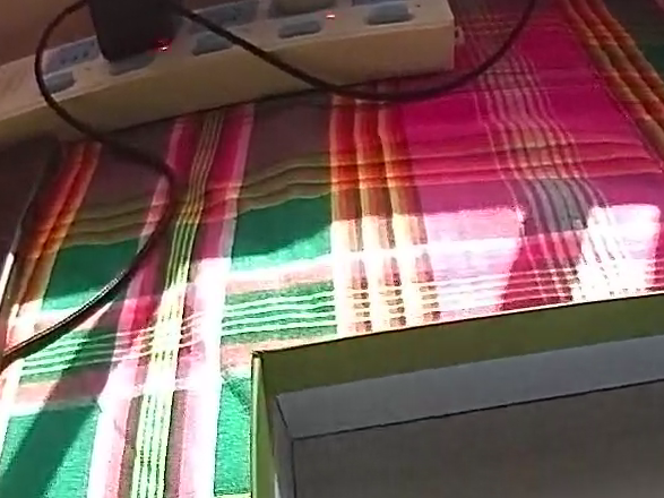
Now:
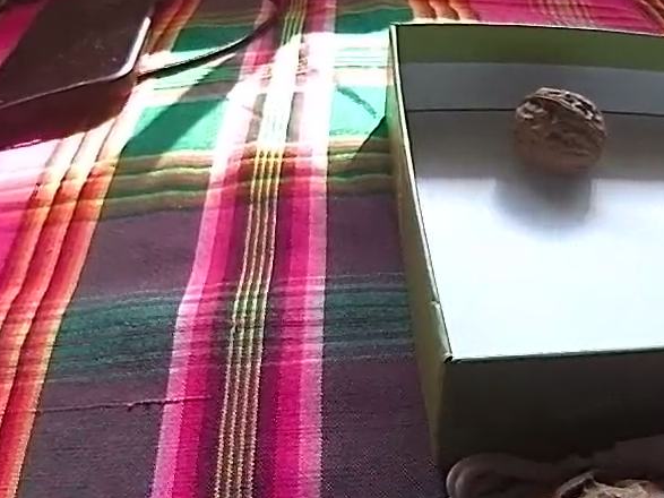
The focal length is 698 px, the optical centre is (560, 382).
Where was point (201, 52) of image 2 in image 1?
[75, 303]
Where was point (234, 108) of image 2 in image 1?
[106, 427]
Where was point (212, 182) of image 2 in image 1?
out of view
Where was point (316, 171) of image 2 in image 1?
out of view
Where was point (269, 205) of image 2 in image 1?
out of view
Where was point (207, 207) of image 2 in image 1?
out of view
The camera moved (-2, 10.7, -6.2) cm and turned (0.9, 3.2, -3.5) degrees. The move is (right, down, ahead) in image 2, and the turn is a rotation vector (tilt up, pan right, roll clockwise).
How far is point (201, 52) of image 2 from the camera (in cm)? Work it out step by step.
Same point in image 1: (75, 303)
Lens distortion: too large to triangulate
Depth: about 24.8 cm
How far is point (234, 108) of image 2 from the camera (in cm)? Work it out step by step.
Same point in image 1: (106, 427)
Lens distortion: too large to triangulate
Depth: about 22.1 cm
